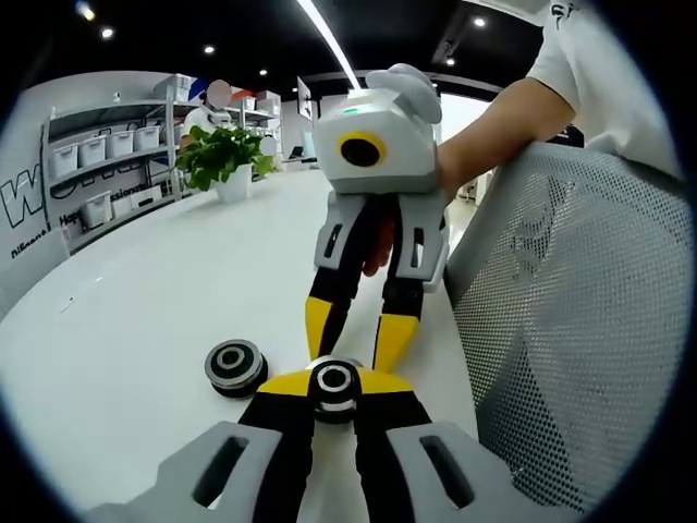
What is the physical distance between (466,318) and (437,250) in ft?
0.385

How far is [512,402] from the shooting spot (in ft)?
0.349

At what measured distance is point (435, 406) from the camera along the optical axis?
0.380ft

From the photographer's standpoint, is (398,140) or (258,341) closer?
(398,140)

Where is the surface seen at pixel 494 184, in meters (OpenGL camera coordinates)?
(0.177, 0.096, -0.216)

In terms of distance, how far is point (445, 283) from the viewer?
10.33 inches

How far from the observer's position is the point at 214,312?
0.201 m

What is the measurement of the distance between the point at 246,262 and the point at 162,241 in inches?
12.26

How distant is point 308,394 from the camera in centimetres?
8.5

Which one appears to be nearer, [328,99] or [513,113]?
[513,113]

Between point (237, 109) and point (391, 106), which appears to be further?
point (237, 109)

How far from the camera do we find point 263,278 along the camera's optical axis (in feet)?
0.849

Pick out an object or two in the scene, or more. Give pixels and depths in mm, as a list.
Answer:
- held wheel [334,388]: 113 mm

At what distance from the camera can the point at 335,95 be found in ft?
15.520

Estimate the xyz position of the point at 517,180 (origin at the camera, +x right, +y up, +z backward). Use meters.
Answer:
(0.186, 0.092, -0.183)

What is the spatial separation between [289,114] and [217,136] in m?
5.534

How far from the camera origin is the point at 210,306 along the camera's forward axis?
0.209 metres

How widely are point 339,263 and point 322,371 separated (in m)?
0.071
